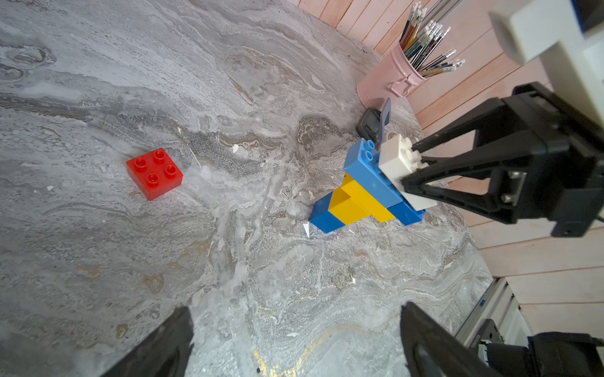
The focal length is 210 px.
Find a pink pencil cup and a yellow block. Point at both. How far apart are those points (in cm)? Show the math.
Pink pencil cup: pixel (393, 77), depth ≈ 42.4 cm
Yellow block: pixel (353, 189), depth ≈ 20.7 cm
Difference across the image ≈ 25.5 cm
Depth difference = 42.4 - 20.7 = 21.7 cm
Distance = sqrt(difference across the image^2 + depth difference^2) = sqrt(25.5^2 + 21.7^2) = 33.5 cm
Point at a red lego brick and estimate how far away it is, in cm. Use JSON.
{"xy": [153, 172], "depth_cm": 18.4}
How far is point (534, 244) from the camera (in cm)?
52.0
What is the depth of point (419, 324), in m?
0.080
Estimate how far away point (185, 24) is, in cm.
28.7
